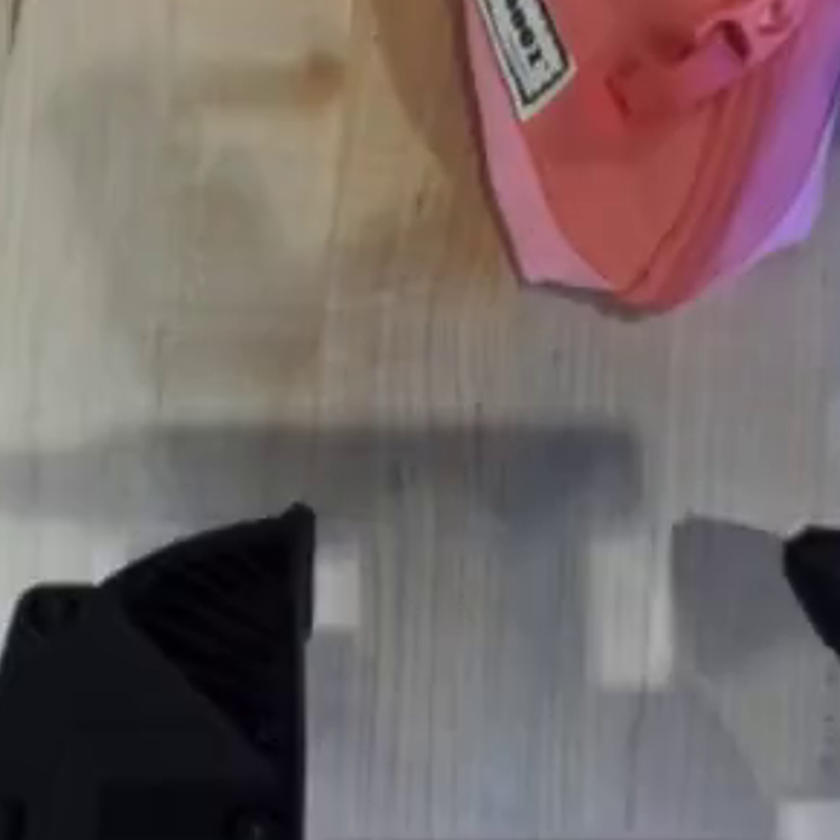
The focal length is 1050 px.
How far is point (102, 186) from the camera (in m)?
0.283
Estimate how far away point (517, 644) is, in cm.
27.1
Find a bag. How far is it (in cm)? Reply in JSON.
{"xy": [656, 111], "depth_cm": 21.5}
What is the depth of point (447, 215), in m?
0.281
